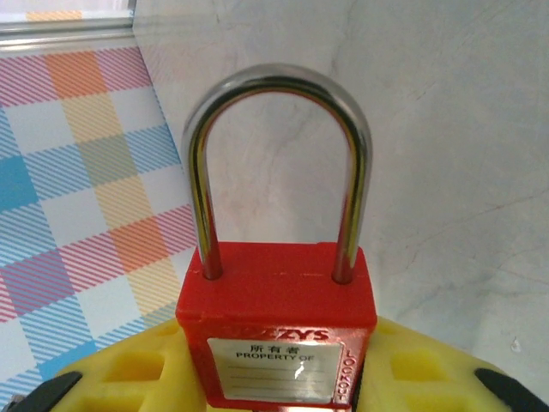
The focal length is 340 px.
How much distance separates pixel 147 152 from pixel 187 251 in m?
0.219

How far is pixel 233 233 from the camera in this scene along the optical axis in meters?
0.547

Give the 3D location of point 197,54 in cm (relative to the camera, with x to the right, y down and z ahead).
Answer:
(-9.7, -20.4, 44.8)

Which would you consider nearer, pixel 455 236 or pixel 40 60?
pixel 455 236

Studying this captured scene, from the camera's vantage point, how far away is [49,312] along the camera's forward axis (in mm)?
574

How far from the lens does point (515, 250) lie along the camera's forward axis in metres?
0.191

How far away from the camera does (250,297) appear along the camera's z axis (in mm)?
71

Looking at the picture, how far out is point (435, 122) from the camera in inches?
8.12

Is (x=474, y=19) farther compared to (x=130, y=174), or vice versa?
(x=130, y=174)

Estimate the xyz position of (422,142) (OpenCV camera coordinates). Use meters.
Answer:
(0.099, -0.042, 0.218)

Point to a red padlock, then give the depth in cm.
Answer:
(279, 296), 7.1 cm

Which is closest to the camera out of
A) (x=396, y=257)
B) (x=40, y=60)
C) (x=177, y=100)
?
(x=396, y=257)

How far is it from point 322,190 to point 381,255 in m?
0.081

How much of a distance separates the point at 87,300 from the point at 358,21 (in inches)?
24.20

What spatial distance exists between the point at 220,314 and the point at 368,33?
222 millimetres

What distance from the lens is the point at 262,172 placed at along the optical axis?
404 millimetres

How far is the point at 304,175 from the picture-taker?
0.337 meters

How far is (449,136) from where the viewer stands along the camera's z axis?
0.202 meters
